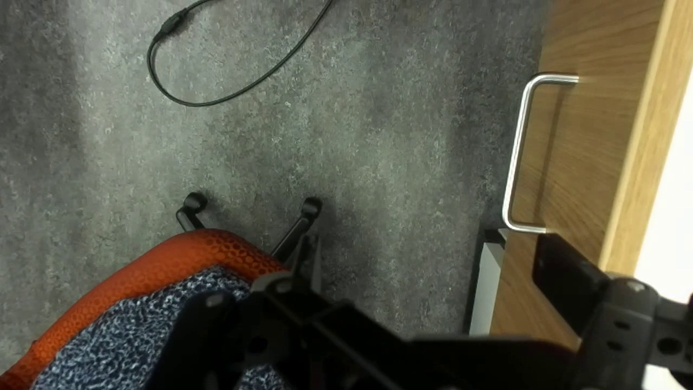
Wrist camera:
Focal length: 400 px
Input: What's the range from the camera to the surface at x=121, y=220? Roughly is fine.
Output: 124 cm.
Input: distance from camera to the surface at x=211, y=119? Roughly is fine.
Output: 109 cm.
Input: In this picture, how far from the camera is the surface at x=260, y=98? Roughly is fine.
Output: 105 cm.
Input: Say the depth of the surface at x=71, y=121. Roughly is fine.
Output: 117 cm.
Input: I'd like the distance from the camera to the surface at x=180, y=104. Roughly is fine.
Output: 109 cm.
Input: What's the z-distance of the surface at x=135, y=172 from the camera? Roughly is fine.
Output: 118 cm.
